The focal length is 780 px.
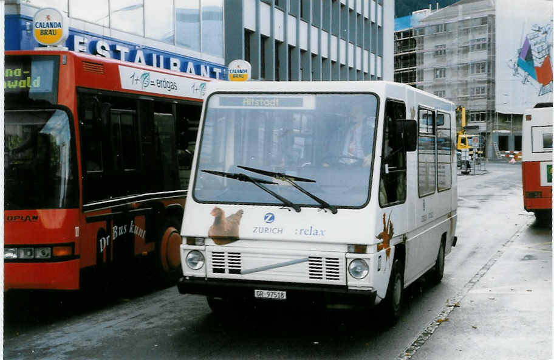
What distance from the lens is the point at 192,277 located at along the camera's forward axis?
24.7ft

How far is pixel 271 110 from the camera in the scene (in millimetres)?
7801

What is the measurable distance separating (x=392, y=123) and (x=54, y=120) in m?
3.65

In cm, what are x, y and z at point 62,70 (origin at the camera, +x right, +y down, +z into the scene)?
(-237, -120, 856)

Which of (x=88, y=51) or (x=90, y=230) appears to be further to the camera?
(x=88, y=51)

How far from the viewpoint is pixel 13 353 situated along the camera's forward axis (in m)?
7.07

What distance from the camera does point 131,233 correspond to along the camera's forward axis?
9.78 meters

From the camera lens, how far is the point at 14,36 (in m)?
18.0

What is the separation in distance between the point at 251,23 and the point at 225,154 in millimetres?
25406

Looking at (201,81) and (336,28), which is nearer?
(201,81)

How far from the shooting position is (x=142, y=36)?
23688 millimetres

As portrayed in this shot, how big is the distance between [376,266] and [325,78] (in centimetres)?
3580

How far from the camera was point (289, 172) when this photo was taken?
7527 millimetres

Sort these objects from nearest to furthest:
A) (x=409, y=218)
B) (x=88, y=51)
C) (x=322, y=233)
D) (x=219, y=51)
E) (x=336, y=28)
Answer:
(x=322, y=233), (x=409, y=218), (x=88, y=51), (x=219, y=51), (x=336, y=28)

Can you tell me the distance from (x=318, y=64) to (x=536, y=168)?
885 inches

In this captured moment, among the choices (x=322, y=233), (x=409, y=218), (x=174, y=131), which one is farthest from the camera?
(x=174, y=131)

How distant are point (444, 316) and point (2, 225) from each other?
16.0 feet

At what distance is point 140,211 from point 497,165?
68896mm

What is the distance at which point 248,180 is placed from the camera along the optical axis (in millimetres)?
7613

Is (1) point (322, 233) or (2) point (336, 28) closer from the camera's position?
(1) point (322, 233)

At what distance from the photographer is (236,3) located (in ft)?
102

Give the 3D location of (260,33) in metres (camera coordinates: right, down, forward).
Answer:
(-0.72, -6.27, 33.31)

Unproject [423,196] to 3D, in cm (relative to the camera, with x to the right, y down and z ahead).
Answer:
(175, 19, 927)
